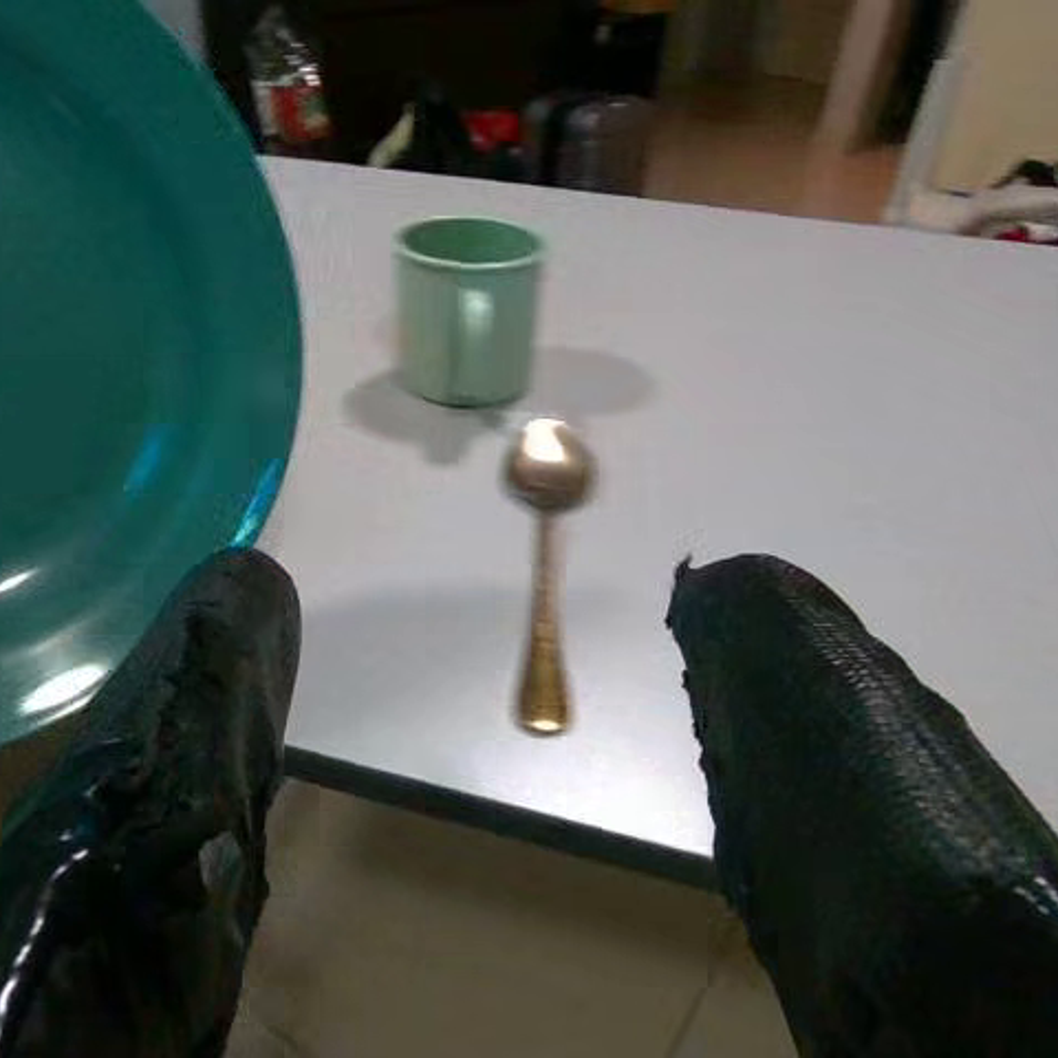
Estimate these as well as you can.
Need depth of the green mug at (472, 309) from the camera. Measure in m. 0.437 m.
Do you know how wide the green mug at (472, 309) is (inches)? 2.9 in.
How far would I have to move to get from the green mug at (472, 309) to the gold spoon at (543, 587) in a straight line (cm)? 15.6 cm.
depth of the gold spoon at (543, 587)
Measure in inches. 14.0 in.
